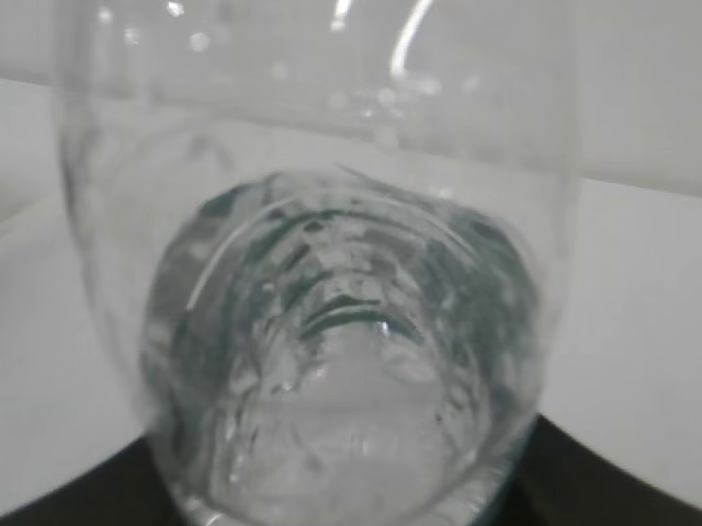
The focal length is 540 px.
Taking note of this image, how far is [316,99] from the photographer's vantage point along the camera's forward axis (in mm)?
404

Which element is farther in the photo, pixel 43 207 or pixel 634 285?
pixel 43 207

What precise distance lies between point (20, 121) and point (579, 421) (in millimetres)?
545

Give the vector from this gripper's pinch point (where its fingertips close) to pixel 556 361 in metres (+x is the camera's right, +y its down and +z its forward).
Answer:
(0.108, 0.036, 0.163)

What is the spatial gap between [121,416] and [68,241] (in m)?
0.161

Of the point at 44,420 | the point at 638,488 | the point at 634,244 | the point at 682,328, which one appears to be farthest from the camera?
the point at 634,244

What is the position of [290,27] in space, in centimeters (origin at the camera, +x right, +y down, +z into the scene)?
(-4.5, -15.3, 38.3)

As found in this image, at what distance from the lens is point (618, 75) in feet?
1.340

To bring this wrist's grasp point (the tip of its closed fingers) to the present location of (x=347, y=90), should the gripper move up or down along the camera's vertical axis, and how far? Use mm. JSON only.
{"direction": "up", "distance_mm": 139}

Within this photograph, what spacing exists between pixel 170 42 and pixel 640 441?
15.24 inches

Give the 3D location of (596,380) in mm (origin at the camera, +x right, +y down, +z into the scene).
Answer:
(122, 69, 273)

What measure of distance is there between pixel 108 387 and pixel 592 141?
1.291 ft

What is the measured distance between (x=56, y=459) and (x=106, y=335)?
7.0 cm

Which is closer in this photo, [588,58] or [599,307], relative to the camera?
[599,307]

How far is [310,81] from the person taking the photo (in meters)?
0.400

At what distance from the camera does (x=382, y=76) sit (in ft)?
1.288

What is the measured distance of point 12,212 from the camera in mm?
392

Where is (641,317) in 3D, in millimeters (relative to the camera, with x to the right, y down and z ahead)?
(165, 42, 311)

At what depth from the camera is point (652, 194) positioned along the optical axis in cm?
42.5

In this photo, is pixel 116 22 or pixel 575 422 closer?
pixel 575 422

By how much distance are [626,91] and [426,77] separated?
15.7cm

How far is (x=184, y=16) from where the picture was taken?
1.277ft

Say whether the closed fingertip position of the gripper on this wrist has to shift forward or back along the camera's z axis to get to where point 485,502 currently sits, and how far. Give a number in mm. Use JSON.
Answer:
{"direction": "back", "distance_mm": 41}

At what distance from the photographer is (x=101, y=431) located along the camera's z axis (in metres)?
0.244

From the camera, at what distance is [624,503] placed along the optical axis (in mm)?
61

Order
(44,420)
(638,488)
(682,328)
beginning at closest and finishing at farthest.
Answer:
(638,488) → (44,420) → (682,328)

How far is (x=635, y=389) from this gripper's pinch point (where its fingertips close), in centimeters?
20.9
